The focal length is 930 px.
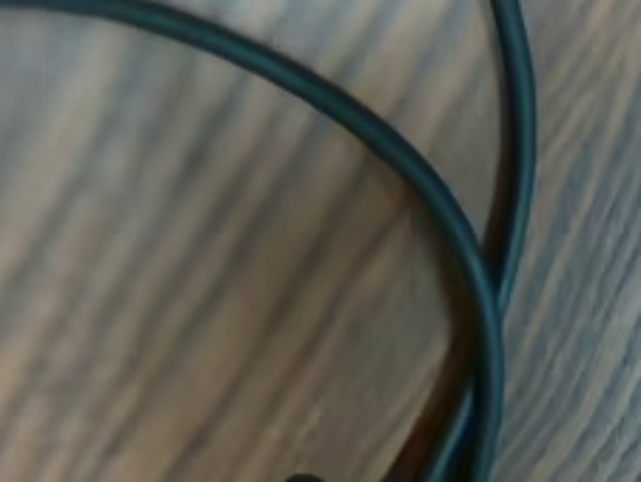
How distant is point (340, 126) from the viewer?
14.1cm

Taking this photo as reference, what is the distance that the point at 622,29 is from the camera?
132 mm

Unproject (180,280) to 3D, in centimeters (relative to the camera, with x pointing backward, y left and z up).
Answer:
(-14.9, 2.0, -0.6)

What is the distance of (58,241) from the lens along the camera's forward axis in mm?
150

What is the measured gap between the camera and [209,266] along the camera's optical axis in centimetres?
14.8

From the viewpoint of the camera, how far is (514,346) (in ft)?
0.475

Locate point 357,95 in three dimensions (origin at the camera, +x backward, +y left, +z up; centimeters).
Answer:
(-13.9, -0.6, 2.2)

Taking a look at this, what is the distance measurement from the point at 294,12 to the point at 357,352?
53 mm

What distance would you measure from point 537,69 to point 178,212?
0.191 feet

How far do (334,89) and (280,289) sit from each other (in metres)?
0.032

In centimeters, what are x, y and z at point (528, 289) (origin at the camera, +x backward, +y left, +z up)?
(-14.2, -3.3, -0.8)

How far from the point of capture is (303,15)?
13.8cm

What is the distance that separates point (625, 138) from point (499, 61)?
0.023 metres

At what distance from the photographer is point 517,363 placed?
14.5 centimetres

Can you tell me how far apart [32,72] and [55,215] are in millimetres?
21

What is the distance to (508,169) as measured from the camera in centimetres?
13.9

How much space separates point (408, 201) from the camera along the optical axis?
142 millimetres

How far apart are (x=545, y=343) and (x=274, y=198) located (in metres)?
0.048
